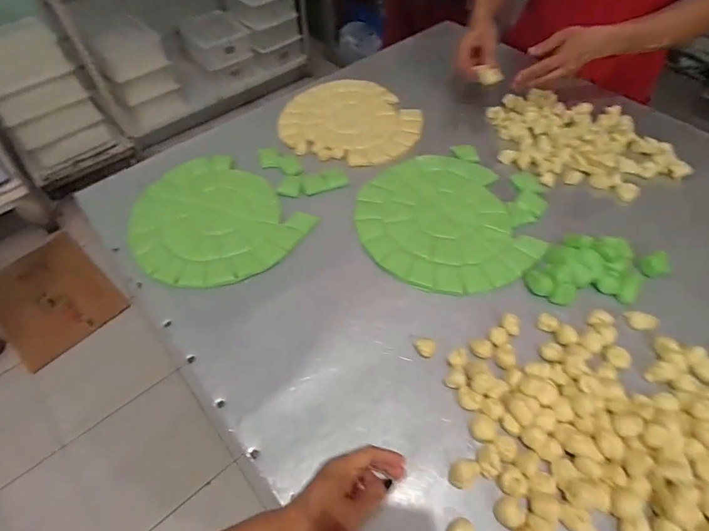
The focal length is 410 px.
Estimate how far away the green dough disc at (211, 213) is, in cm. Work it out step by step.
Opposite edges: (128, 221), (317, 221)
Real span ~ 33.7 cm
Span in the image = 317 - 128 = 189 px
Depth = focal length * real span / span in the image = 410 * 33.7 / 189 = 73.1 cm
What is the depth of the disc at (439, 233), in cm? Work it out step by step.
Opposite edges: (353, 211), (539, 211)
Real span ~ 32.4 cm
Span in the image = 539 - 353 = 186 px
Depth = focal length * real span / span in the image = 410 * 32.4 / 186 = 71.4 cm
